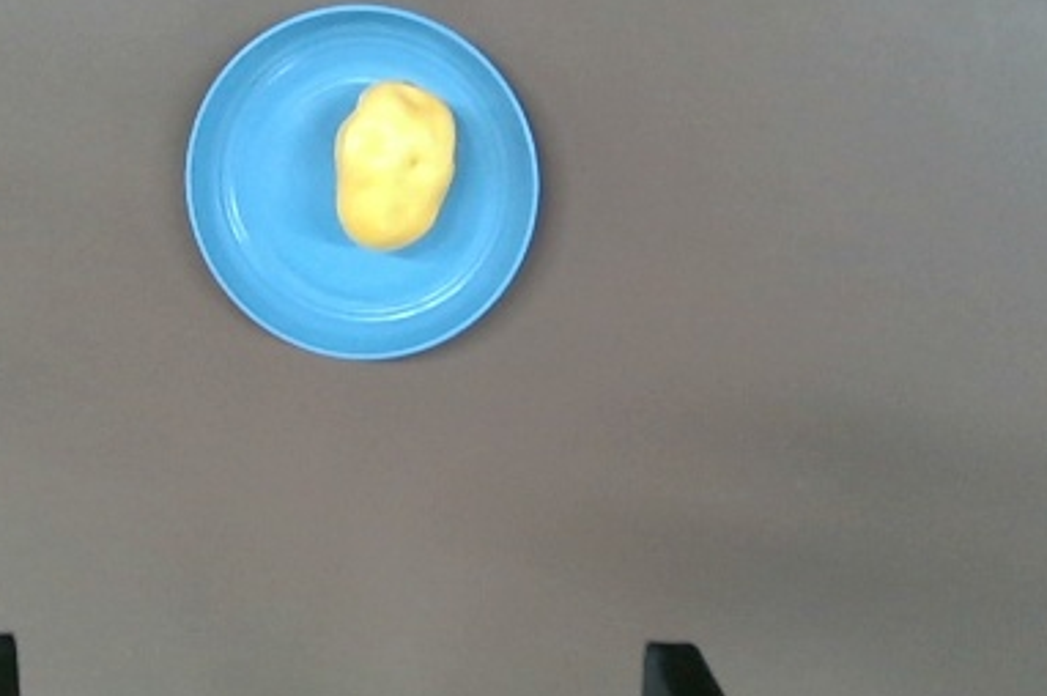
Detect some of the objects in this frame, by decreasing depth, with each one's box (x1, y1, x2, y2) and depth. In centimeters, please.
- blue plate: [186, 5, 540, 359], 61.3 cm
- yellow potato: [334, 82, 455, 252], 55.5 cm

